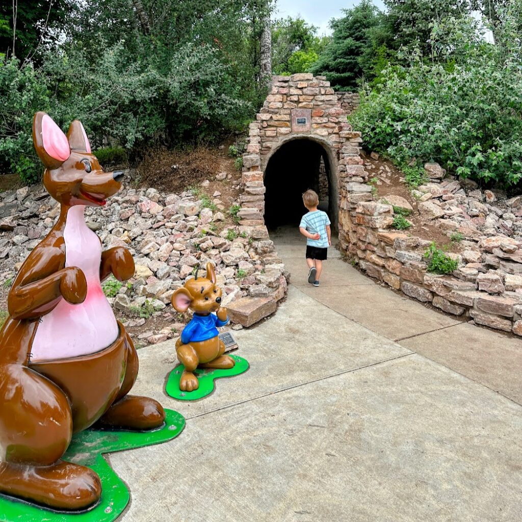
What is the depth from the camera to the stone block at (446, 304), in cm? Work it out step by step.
Edges: (432, 299), (463, 313)
True span parallel to the image plane ≈ 40.2 cm
Span in the image = sqrt((463 - 432)^2 + (313 - 299)^2) = 34 px
Focal length ≈ 410 px
Distance = focal length * true span / span in the image = 410 * 40.2 / 34 = 484.8 cm
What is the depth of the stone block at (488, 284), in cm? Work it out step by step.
Edges: (476, 283), (503, 283)
True span parallel to the image plane ≈ 29.7 cm
Span in the image = 503 - 476 = 27 px
Distance = focal length * true span / span in the image = 410 * 29.7 / 27 = 451.0 cm
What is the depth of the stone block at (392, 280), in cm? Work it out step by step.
Edges: (383, 273), (400, 288)
True span parallel to the image plane ≈ 32.4 cm
Span in the image = sqrt((400 - 383)^2 + (288 - 273)^2) = 23 px
Distance = focal length * true span / span in the image = 410 * 32.4 / 23 = 577.6 cm
